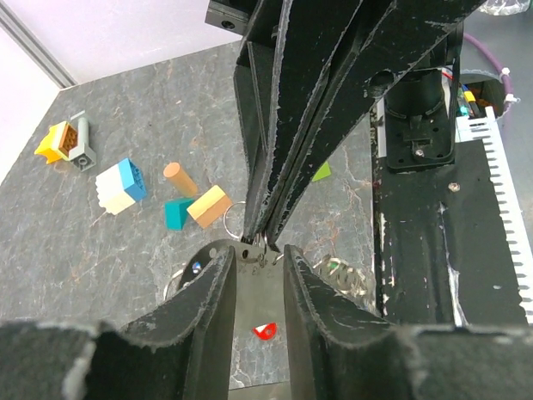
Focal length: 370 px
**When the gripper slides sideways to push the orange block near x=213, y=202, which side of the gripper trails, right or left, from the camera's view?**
right

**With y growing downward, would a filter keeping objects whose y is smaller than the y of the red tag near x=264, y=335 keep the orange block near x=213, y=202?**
yes

